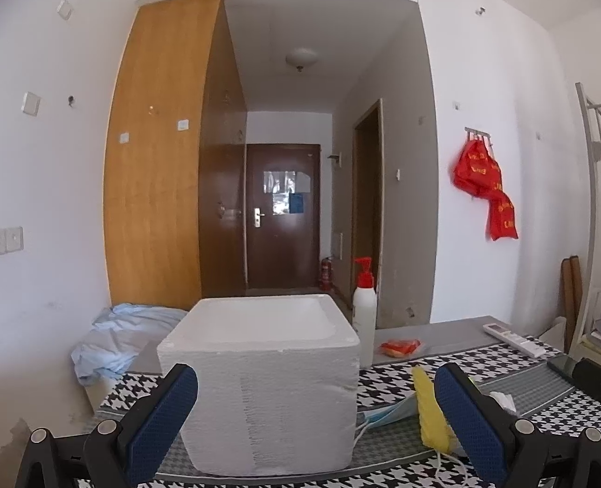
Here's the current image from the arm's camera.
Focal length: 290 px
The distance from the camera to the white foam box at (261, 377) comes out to 0.22 metres.
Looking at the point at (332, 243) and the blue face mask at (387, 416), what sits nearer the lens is the blue face mask at (387, 416).
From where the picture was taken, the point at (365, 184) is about 2.85 metres away.
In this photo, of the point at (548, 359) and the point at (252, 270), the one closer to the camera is the point at (548, 359).
